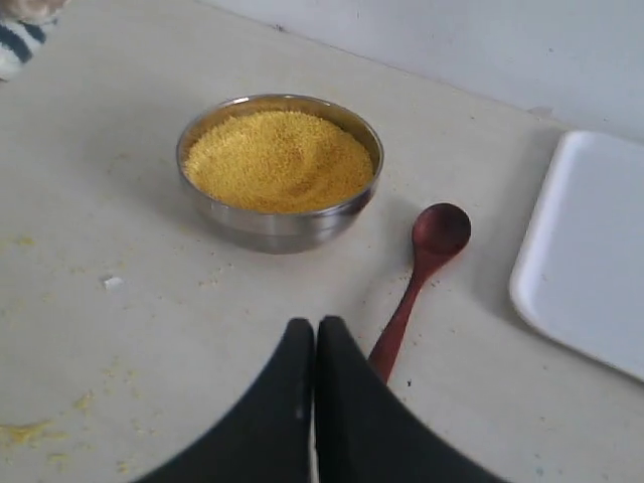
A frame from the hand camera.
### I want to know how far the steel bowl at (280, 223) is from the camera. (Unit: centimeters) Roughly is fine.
~29 centimeters

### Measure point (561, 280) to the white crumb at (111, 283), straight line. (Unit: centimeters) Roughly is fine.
~31 centimeters

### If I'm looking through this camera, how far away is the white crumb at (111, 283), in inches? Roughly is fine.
~13 inches

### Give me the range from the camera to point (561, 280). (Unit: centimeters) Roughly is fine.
~35 centimeters

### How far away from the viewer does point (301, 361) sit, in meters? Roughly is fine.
~0.09 meters

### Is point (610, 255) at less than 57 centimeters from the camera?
yep

